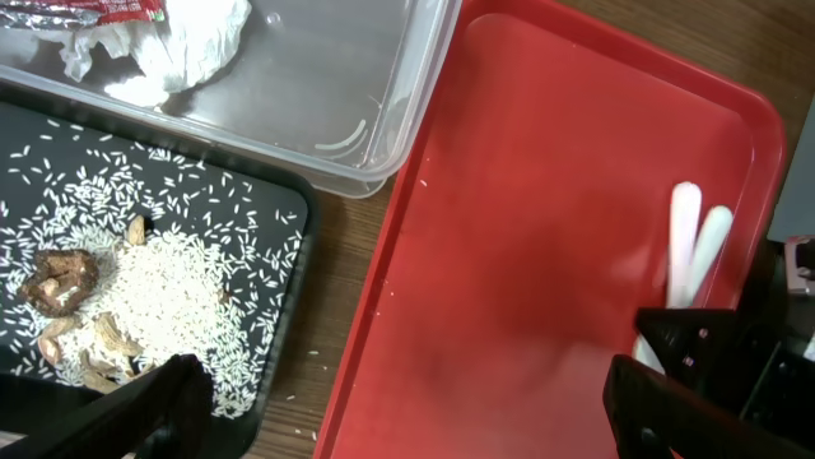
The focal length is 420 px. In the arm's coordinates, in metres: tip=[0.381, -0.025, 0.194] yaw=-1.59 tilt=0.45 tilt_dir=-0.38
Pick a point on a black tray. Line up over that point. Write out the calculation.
Black tray: at (35, 400)
Going straight down, the gripper lands at: (360, 265)
Offset right in the image ≈ -0.202 m
Offset up in the image ≈ -0.081 m
Image right, in the arm's axes = (cos(yaw), sin(yaw)) = (cos(-1.59), sin(-1.59)) = (-0.019, -1.000)
Image up, in the arm's axes = (-sin(yaw), cos(yaw)) = (1.000, -0.019)
Move = offset right × image right + offset up × image up = -0.202 × (-0.019, -1.000) + (-0.081) × (1.000, -0.019) = (-0.077, 0.204) m
Target = tip + move = (0.381, -0.025) + (-0.077, 0.204) = (0.304, 0.179) m
Distance to move = √((-0.077)² + 0.204²) = 0.218 m
Lined up before the move (within 0.02 m)? 0.218 ≥ 0.02, so no
